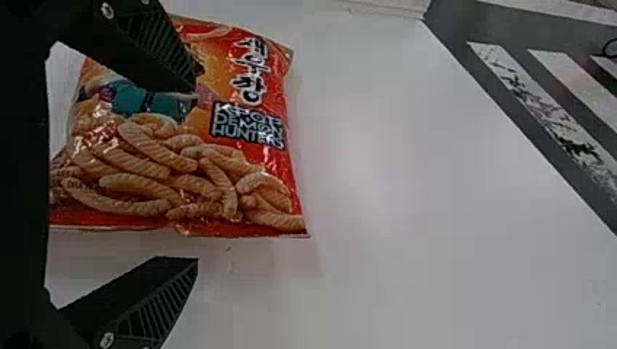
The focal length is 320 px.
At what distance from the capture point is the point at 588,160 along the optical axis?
1.909m

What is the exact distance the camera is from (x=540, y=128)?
1.981 meters

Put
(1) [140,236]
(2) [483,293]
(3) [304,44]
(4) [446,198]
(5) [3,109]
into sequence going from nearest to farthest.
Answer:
(5) [3,109], (1) [140,236], (2) [483,293], (4) [446,198], (3) [304,44]

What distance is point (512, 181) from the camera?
0.337m

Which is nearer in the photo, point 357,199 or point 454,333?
point 454,333

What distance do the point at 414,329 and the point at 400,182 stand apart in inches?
4.97

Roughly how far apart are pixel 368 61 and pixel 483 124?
0.163 metres

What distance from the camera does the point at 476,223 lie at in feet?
0.941

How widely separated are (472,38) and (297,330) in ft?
9.669

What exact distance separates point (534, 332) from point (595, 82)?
11.523ft

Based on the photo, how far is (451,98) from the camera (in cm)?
40.7

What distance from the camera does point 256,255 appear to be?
0.213 meters

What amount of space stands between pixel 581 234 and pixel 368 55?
0.309m

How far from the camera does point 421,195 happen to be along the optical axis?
289 millimetres

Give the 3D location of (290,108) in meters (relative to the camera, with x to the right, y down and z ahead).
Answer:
(-0.023, -0.064, 0.310)

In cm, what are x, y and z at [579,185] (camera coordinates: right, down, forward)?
(146.7, 6.7, 172.5)

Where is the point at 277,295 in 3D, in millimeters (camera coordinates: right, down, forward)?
(-23, 78, 201)

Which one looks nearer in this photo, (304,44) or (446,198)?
(446,198)

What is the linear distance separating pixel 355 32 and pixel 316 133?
221 mm

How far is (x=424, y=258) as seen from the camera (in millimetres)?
249

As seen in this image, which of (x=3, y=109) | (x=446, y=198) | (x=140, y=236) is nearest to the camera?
(x=3, y=109)

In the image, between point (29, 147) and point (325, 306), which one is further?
point (325, 306)

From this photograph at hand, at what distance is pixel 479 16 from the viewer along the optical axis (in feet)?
9.578
